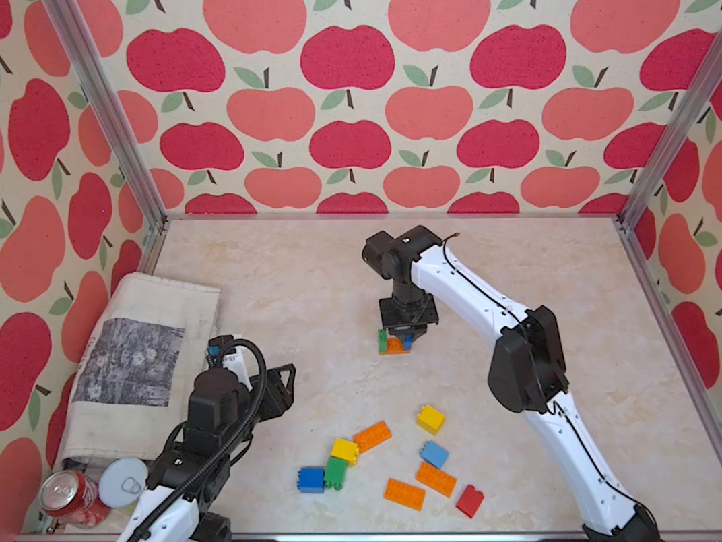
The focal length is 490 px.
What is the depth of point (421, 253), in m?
0.74
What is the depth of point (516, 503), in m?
0.82
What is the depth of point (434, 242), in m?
0.76
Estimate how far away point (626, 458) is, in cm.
86.0
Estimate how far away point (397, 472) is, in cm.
84.4
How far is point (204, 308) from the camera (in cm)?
100.8
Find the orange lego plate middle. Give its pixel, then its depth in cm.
(429, 475), 83.4 cm
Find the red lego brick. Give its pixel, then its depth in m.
(470, 501), 0.806 m
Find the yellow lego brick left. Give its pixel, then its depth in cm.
(347, 450), 84.4 cm
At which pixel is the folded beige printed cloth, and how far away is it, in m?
(143, 350), 0.927 m
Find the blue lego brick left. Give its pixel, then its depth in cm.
(310, 480), 81.4 cm
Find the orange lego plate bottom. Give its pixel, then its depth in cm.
(406, 496), 81.2 cm
